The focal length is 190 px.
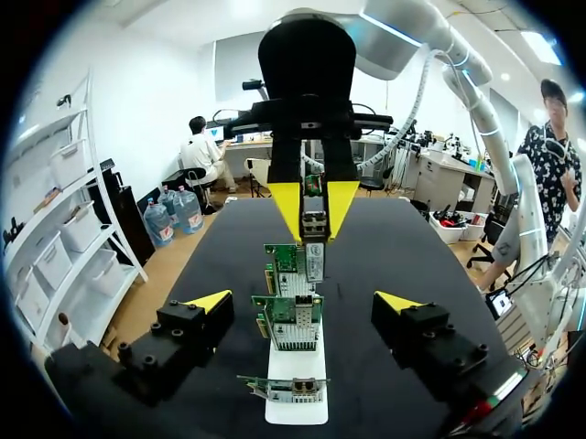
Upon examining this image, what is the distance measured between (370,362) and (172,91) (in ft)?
10.794

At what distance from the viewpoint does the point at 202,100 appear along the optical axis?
97.42 inches

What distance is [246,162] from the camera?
174.6 centimetres

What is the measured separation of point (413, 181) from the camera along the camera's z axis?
2.512 m

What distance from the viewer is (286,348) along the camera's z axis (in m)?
0.227

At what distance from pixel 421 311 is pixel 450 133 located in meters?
3.443

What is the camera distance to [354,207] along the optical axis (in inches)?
24.56

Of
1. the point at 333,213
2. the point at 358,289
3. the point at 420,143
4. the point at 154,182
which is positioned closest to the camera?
the point at 333,213

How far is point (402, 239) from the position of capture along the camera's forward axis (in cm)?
47.3

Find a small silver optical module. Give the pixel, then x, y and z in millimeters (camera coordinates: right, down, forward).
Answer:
(314, 220), at (10, -2, 148)

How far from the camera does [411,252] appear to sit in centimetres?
42.3

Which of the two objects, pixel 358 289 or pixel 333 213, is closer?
pixel 333 213

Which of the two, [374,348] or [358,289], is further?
[358,289]

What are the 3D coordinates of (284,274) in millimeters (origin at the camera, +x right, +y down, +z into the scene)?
(-23, 68, 249)

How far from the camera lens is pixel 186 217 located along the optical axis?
170.2 cm

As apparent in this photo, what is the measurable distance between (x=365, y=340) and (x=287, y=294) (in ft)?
0.487

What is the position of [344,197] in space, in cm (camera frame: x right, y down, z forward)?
(3.4, -2.1, 15.0)

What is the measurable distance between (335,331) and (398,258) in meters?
0.240
